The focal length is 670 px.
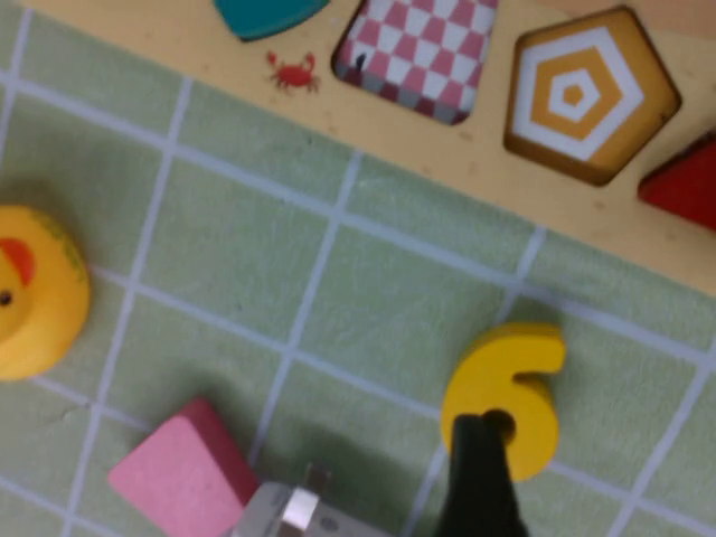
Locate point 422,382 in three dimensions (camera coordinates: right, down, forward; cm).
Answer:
(1.9, 2.8, 17.6)

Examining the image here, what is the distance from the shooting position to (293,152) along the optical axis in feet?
0.560

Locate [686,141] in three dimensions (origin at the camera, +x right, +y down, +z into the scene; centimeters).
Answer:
(7.3, -2.9, 14.7)

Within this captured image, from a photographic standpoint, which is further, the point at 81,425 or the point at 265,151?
the point at 81,425

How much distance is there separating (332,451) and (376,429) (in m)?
0.015

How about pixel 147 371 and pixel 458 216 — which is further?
pixel 147 371

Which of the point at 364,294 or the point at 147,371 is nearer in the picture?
the point at 364,294

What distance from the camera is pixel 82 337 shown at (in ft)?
0.645

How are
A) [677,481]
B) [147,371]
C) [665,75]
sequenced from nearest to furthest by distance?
[665,75] < [677,481] < [147,371]

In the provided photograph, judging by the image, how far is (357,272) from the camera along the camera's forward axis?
0.568ft

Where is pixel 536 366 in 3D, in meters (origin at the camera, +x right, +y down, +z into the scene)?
(0.043, 0.020, 0.154)

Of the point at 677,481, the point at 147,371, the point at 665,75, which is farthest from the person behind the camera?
the point at 147,371

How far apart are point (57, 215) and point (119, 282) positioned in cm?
2.5

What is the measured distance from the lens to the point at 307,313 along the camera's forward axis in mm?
179

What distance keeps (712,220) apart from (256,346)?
0.372 feet

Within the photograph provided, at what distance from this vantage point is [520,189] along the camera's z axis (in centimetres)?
15.5

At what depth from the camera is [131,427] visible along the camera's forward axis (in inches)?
7.88

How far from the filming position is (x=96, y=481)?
0.209 metres

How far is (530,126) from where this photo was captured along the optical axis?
0.153m

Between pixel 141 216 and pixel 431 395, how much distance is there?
91 mm

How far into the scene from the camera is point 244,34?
0.159 m

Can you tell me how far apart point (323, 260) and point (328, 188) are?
0.019m

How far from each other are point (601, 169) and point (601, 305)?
0.033 metres
